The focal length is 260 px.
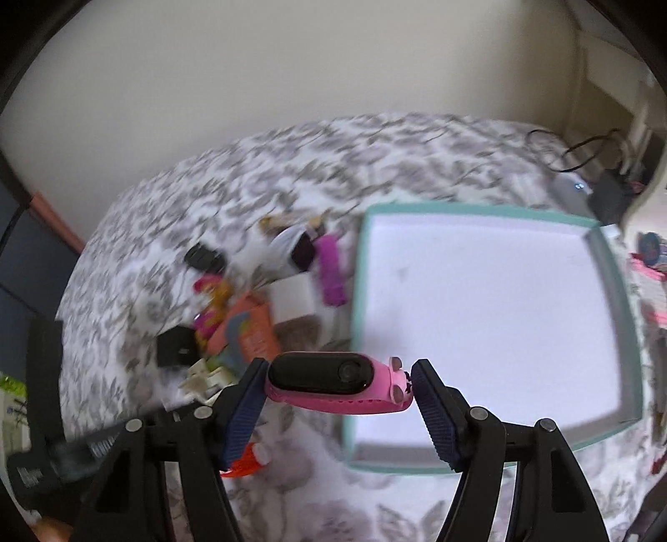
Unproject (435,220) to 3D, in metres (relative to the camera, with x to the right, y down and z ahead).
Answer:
(0.101, -0.077, 0.246)

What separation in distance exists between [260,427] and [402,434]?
4.77 inches

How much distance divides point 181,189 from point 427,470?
0.597 metres

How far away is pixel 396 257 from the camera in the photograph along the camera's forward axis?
24.5 centimetres

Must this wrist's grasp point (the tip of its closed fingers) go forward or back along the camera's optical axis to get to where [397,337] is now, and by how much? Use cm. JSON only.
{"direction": "forward", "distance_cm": 8.0}

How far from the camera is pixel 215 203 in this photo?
0.362 metres

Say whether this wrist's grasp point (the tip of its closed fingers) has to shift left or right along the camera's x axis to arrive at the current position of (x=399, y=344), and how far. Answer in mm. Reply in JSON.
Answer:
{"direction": "right", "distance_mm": 50}

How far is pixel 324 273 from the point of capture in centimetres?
25.1

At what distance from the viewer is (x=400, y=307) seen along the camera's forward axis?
0.221m

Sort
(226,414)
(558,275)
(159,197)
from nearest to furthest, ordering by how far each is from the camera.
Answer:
1. (226,414)
2. (558,275)
3. (159,197)

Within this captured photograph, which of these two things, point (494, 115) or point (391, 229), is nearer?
point (391, 229)

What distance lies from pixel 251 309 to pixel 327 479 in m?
0.156

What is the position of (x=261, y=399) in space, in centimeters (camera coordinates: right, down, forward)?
(-3.2, 4.3, 9.6)

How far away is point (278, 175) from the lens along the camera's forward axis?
0.358 metres

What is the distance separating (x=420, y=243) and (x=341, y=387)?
0.196 m

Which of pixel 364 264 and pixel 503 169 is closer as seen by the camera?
pixel 364 264

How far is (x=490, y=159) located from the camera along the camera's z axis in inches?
11.46

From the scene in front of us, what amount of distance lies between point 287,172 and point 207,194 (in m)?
0.158

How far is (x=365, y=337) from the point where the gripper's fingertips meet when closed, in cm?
8.9

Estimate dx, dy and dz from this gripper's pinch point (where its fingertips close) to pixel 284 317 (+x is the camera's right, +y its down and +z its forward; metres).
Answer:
(-0.047, -0.017, 0.086)

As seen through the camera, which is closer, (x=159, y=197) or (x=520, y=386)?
(x=520, y=386)

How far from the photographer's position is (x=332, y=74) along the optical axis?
35.8cm

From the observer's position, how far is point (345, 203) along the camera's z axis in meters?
0.296

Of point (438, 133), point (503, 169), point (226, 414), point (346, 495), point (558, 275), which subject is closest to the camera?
point (226, 414)

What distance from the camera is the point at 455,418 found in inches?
2.70

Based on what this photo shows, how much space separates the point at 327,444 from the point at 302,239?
189 mm

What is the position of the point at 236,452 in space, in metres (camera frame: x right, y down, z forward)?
(-0.033, 0.052, 0.067)
